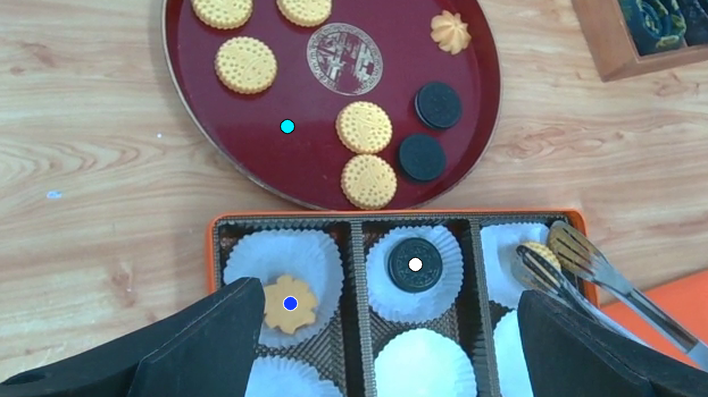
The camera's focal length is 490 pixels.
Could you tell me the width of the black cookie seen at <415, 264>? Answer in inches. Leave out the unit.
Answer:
1.8
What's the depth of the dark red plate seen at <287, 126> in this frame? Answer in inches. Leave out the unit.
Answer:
16.1
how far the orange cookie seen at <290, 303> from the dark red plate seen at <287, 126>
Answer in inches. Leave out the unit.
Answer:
5.8
